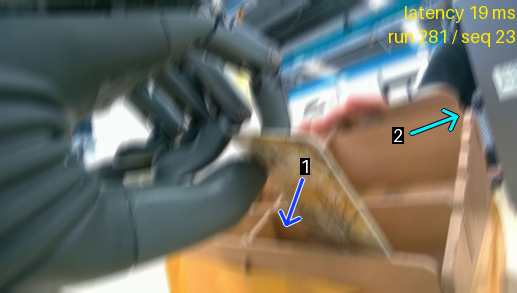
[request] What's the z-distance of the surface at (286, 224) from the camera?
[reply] The depth is 16.4 cm.
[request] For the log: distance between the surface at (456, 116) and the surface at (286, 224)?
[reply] roughly 13.5 cm
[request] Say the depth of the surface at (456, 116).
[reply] Roughly 17.6 cm.
